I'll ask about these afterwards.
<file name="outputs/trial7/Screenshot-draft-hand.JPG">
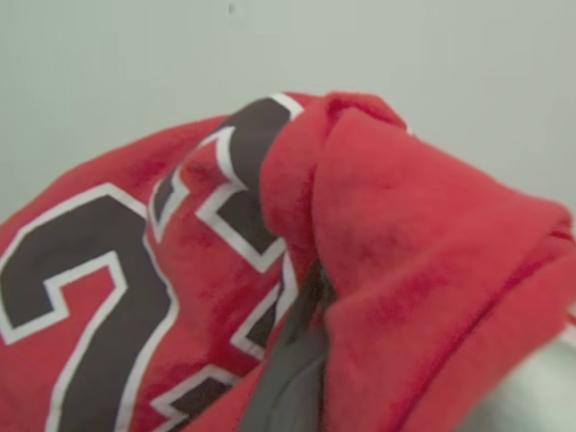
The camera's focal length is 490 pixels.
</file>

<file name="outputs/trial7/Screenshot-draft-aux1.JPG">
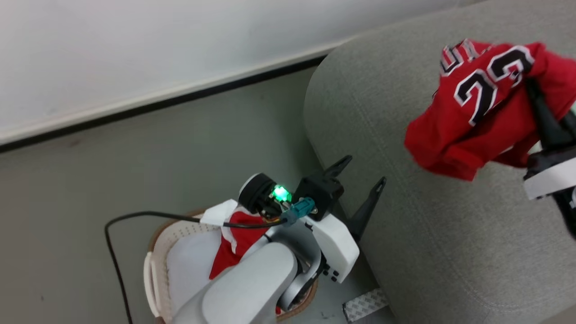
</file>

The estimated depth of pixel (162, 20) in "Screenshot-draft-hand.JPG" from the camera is 54.2 centimeters.
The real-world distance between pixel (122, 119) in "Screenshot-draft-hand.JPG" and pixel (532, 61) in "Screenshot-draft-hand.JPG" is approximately 47.2 centimeters.
